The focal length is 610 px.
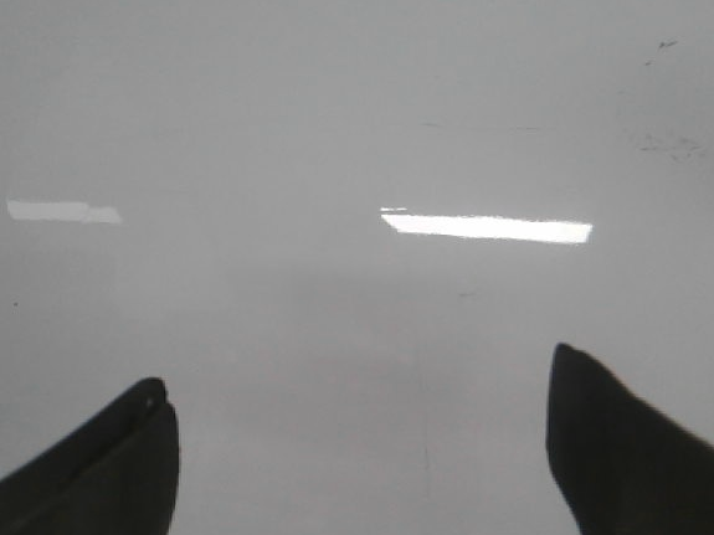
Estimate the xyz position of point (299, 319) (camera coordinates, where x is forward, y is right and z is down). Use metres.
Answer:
(0.368, -0.034, 0.031)

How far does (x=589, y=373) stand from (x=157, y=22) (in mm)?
358

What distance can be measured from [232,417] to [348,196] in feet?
0.493

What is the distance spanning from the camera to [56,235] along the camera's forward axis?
388mm

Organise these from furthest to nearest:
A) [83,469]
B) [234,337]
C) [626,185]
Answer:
[234,337]
[626,185]
[83,469]

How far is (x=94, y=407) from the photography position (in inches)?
15.11

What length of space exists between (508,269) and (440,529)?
15.4 cm

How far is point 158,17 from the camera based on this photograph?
14.87 inches

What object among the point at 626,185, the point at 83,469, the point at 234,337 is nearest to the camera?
the point at 83,469

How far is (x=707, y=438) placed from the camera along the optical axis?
34.2 cm

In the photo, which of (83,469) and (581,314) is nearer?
(83,469)

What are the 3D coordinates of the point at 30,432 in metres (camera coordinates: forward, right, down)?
(0.390, -0.205, 0.103)

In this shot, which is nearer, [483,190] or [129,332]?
[483,190]

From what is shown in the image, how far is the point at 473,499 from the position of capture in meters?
0.355

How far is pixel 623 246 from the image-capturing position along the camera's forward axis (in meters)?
0.345

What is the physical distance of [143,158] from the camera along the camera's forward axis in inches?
14.97

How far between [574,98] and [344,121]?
5.21 inches

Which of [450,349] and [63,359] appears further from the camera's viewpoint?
[63,359]

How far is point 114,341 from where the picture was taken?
1.254 feet

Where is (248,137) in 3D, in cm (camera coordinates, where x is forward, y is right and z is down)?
(37.2, -6.6, -8.0)

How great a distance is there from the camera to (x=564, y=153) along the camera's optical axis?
13.73 inches

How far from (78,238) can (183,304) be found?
0.080 meters

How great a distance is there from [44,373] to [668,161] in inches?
15.47
